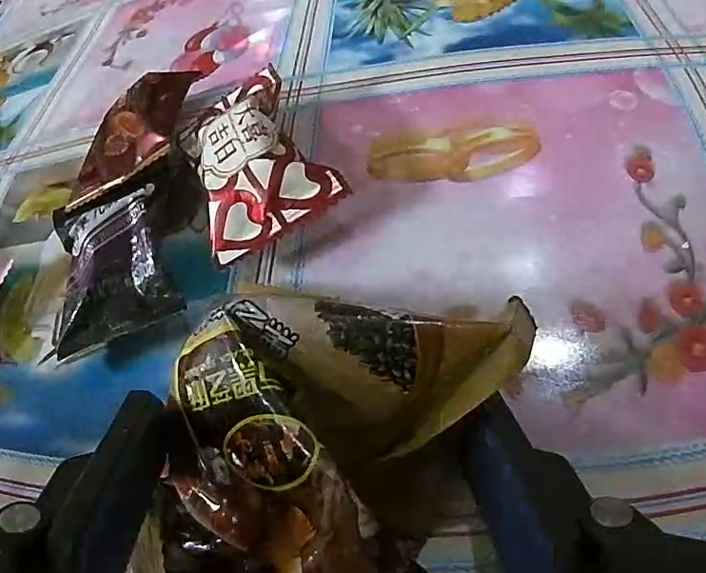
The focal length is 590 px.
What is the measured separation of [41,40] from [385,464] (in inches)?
14.27

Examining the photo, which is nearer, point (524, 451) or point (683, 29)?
point (524, 451)

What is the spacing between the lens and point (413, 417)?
104 millimetres

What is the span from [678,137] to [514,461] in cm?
12.5

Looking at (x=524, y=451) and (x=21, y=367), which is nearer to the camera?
(x=524, y=451)

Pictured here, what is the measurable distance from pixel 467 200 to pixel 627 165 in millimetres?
50

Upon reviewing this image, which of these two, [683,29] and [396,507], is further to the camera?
[683,29]

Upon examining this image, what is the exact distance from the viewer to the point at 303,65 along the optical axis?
0.725 ft

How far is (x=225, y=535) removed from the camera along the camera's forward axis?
3.66 inches

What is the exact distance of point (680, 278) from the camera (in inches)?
5.24

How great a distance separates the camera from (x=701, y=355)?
4.77 inches

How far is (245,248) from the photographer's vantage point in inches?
6.33

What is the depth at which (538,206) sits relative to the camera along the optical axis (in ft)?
0.513

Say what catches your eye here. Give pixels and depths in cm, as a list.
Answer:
- dark red-brown packet (133, 138): 18.3 cm
- big brown packet (291, 509): 9.2 cm
- dark purple packet (121, 271): 16.0 cm

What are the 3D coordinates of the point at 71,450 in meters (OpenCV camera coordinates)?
(-0.078, 0.047, 0.146)

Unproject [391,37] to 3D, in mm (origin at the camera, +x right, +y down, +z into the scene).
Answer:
(17, -99, 219)

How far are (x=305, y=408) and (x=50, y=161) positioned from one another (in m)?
0.193

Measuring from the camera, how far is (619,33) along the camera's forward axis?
0.627 feet
